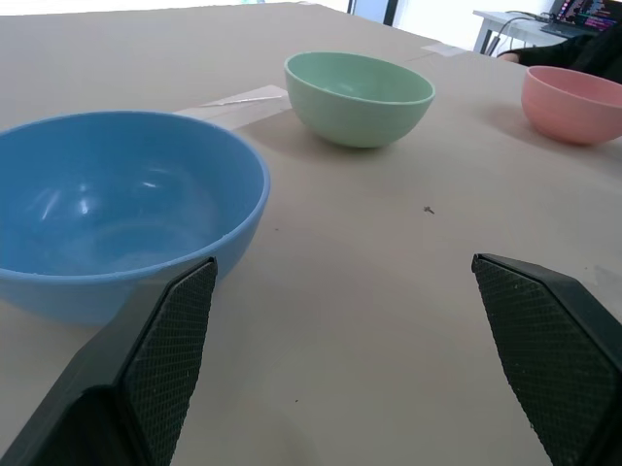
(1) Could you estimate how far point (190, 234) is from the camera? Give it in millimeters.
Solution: I'd estimate 223 mm.
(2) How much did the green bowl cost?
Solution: The photo can't show what the green bowl cost.
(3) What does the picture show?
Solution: A gripper's two dark jaws are over a beige table with a blue, a green and a pink bowl, and part of a person is visible in the background.
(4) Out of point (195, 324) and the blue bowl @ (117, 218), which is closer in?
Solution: That's point (195, 324).
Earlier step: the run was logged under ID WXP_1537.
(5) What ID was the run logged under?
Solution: WXP_1537
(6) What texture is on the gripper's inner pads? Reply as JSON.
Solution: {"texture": "fine grid-like mesh"}
